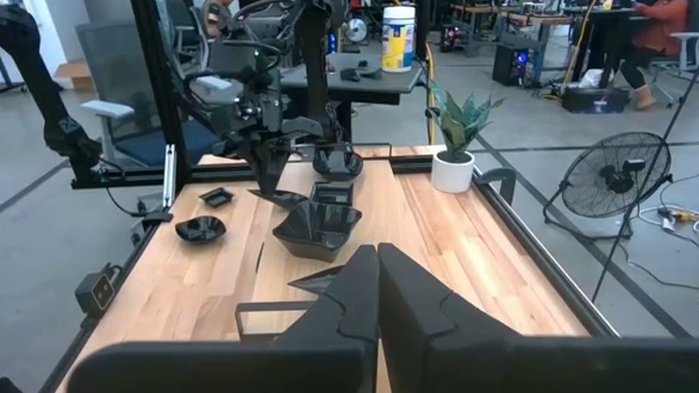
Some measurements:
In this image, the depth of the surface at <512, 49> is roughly 4.8 m.
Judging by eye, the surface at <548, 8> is 4.8 m from the camera.
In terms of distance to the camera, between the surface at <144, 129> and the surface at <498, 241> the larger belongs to the surface at <144, 129>.
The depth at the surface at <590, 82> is 4.3 m.
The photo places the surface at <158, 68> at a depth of 0.8 m.
